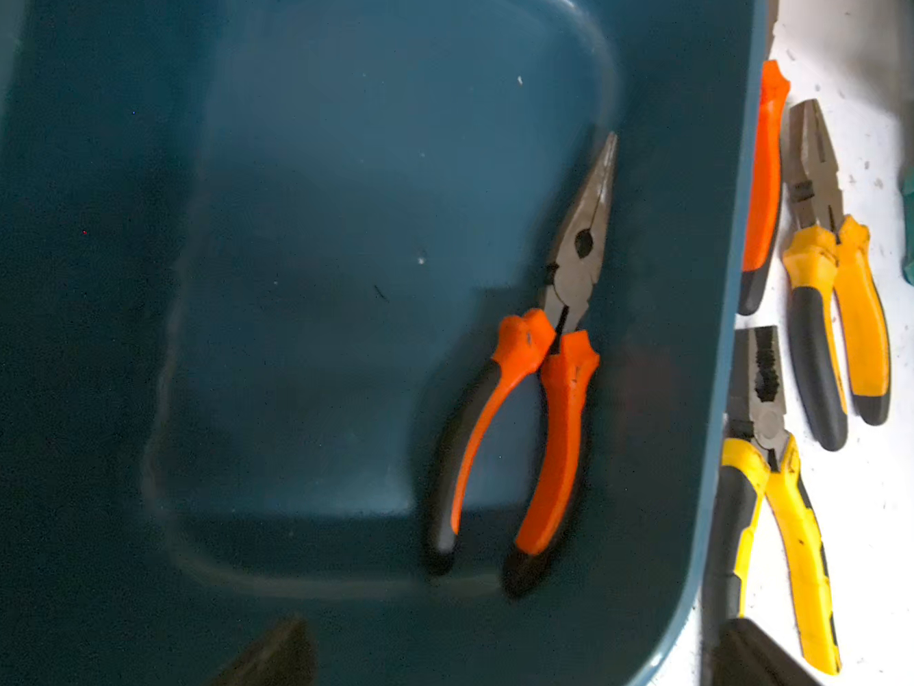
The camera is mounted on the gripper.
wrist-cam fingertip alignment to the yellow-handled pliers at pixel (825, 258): right: 15.0 cm, up: 3.7 cm
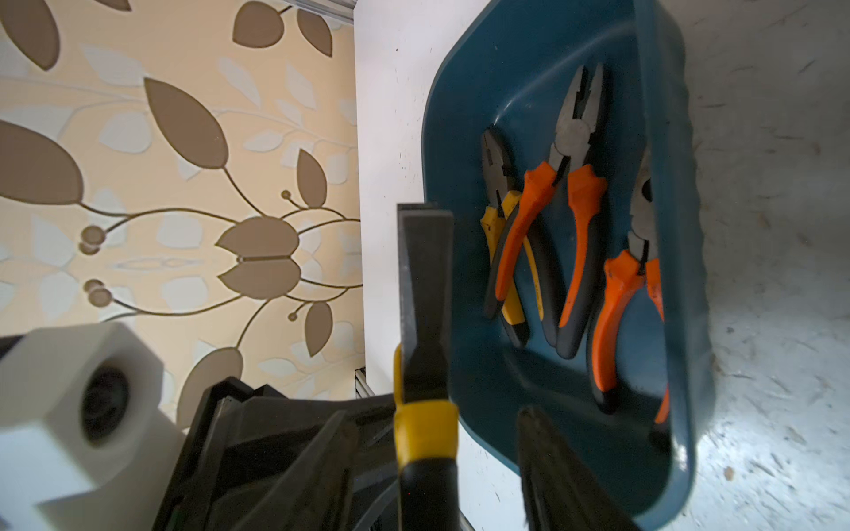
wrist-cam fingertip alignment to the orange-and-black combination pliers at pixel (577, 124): right: 8.8 cm, up: 7.6 cm
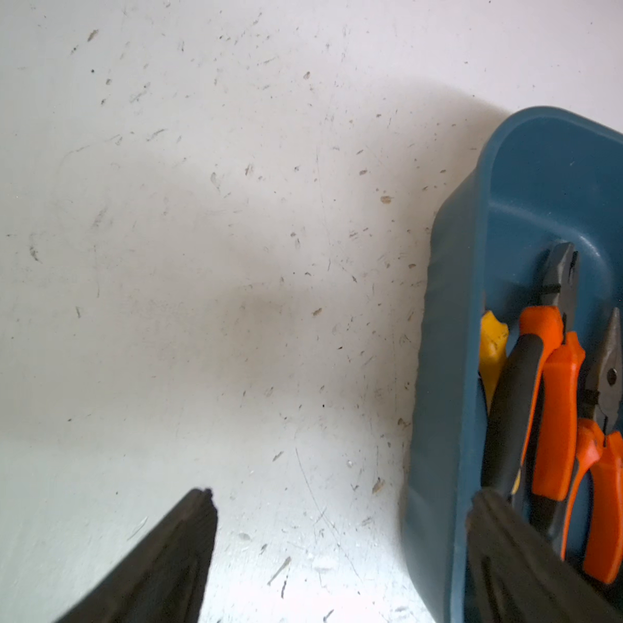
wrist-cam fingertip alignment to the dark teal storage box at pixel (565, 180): right: 13.1 cm, up: 5.9 cm
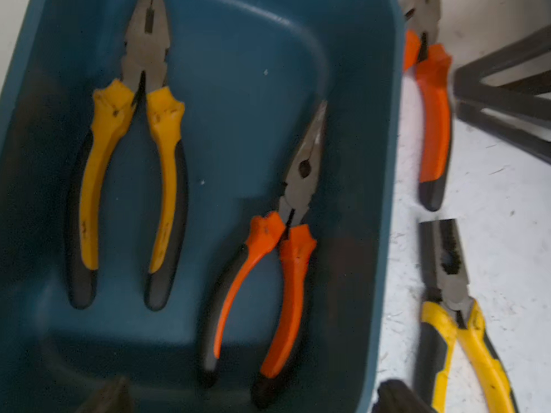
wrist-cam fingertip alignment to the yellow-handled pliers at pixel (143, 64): left: 6.0 cm, up: 5.2 cm
